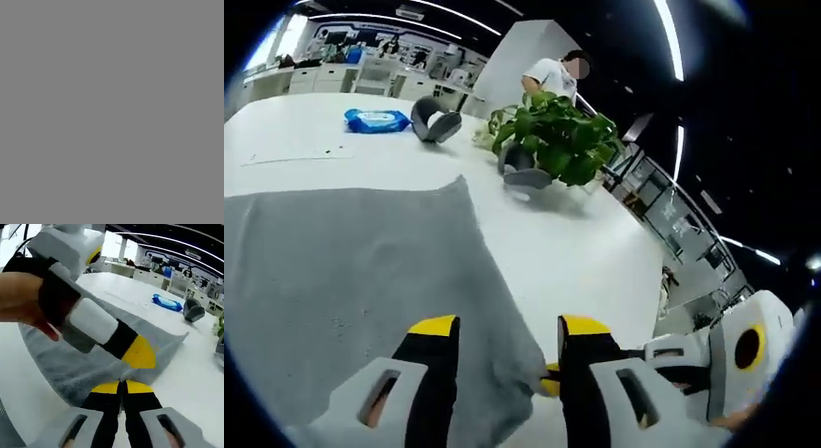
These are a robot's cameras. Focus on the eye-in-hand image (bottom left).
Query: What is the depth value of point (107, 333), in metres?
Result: 0.089 metres.
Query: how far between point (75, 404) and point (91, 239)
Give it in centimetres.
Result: 21.4 centimetres.
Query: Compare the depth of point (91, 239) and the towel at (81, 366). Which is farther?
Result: The towel at (81, 366).
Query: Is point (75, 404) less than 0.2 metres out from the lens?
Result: Yes.
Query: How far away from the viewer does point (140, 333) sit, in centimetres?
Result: 31.5 centimetres.
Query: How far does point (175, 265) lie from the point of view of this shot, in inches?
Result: 166.2 inches.
